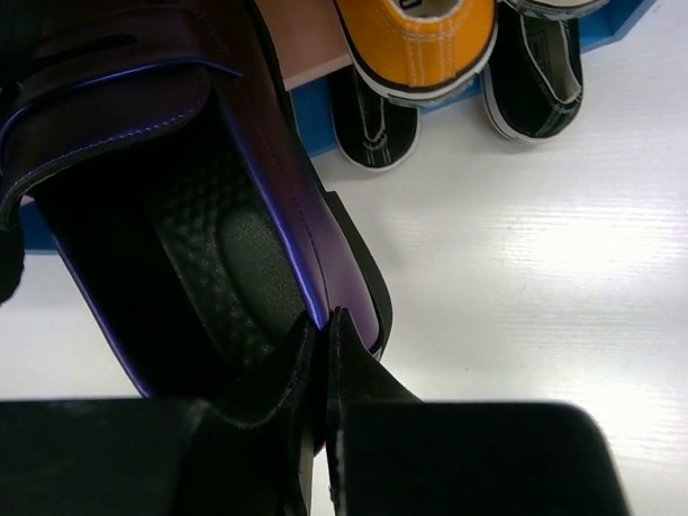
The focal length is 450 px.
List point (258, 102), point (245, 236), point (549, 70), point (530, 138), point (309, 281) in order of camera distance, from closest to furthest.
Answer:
point (309, 281)
point (258, 102)
point (245, 236)
point (549, 70)
point (530, 138)

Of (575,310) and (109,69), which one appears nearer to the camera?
(109,69)

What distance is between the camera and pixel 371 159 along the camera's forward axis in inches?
12.47

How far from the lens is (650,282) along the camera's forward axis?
0.329 metres

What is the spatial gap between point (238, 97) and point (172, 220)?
72 millimetres

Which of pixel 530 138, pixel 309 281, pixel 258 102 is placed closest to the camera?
pixel 309 281

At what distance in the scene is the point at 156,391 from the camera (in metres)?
0.157

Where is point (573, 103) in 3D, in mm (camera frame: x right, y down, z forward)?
(133, -89, 257)

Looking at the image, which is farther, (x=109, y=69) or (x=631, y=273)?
(x=631, y=273)

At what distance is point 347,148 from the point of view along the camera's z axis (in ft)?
1.080

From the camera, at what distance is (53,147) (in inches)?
5.14

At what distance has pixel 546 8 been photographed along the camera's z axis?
0.620 ft

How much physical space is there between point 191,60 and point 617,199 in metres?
0.320

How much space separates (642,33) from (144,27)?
35.7 cm

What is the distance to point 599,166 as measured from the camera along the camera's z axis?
0.337 m

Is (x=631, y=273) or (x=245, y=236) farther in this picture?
(x=631, y=273)

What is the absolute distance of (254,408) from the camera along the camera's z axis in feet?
0.232

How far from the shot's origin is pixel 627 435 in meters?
0.328

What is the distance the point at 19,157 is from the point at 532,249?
324mm

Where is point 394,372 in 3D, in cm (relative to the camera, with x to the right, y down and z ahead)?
(4.1, 9.3, 36.1)

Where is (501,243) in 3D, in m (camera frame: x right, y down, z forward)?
(0.124, -0.011, 0.348)

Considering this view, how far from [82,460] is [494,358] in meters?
0.350

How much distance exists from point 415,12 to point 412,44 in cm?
1.3
